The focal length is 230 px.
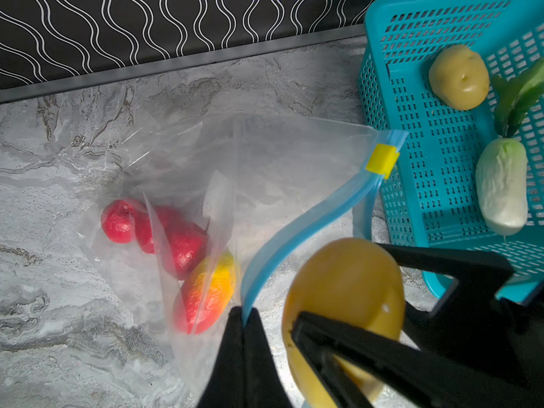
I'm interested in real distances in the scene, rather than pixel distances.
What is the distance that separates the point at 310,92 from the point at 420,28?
0.166m

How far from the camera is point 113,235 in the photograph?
28.7 cm

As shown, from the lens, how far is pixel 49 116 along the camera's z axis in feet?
1.081

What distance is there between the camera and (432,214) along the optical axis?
385 millimetres

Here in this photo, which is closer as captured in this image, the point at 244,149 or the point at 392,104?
the point at 392,104

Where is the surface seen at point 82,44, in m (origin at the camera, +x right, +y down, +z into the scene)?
(-0.299, -0.236, 0.315)

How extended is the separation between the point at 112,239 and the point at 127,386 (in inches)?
7.59

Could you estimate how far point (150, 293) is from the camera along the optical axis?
32.5cm

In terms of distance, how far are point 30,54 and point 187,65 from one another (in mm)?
241

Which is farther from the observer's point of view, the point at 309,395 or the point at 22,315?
the point at 22,315

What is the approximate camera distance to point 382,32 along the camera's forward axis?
1.080ft

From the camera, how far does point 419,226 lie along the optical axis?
0.271 meters

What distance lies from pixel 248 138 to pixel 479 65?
355 millimetres

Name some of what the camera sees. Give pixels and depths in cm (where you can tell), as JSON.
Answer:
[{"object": "zipper", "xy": [297, 226]}, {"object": "zip-top bag", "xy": [173, 158], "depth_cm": 34.8}, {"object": "teal basket", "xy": [438, 169], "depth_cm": 39.3}]

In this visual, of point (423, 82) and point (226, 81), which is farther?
point (423, 82)

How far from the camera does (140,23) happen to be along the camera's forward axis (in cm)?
31.4

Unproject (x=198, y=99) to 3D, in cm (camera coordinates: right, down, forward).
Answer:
(-12.4, -16.5, 36.2)

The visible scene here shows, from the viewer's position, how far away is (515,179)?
35.2cm
